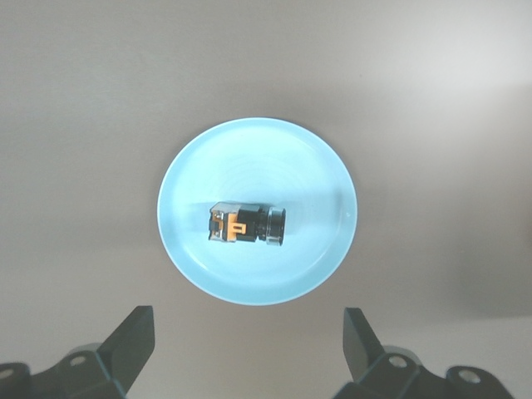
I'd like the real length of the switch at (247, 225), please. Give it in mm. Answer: about 66 mm
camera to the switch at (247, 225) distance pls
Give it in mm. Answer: about 281 mm
